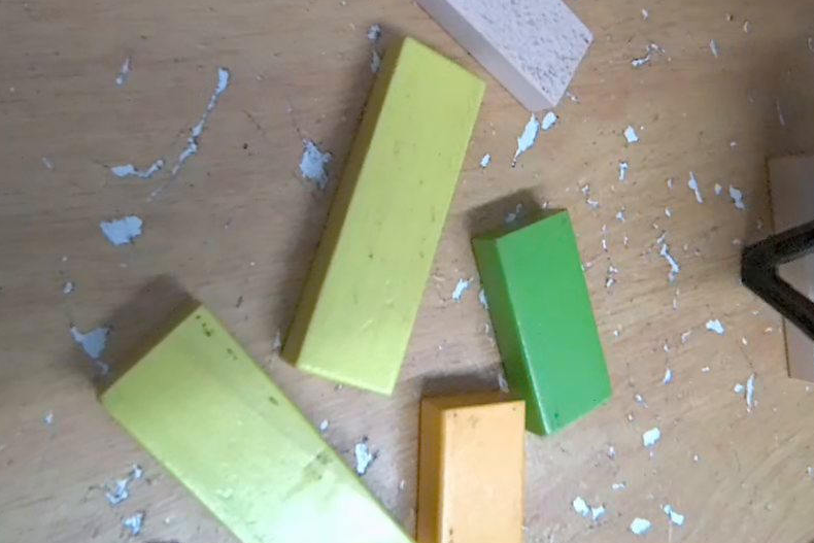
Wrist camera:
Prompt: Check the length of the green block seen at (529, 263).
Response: 2.4 inches.

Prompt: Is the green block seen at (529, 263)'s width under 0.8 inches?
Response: No.

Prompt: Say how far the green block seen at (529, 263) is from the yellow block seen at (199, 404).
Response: 3.9 inches.

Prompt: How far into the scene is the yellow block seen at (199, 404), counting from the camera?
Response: 6.4 inches.

